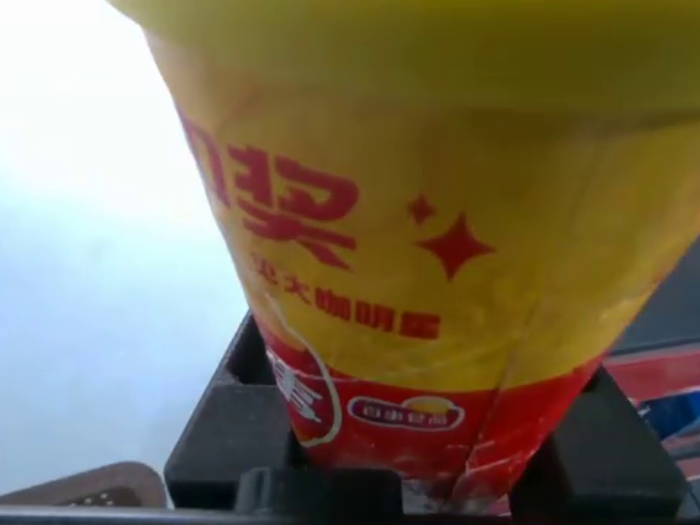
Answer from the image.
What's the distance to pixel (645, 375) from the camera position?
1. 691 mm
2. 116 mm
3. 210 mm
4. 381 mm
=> 4. 381 mm
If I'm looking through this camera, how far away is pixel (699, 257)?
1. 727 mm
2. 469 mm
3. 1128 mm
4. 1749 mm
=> 2. 469 mm
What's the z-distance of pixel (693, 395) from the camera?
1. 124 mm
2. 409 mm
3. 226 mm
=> 2. 409 mm
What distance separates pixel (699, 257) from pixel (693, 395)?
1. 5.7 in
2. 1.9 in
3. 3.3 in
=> 1. 5.7 in
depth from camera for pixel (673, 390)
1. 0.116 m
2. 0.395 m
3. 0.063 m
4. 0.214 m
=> 2. 0.395 m
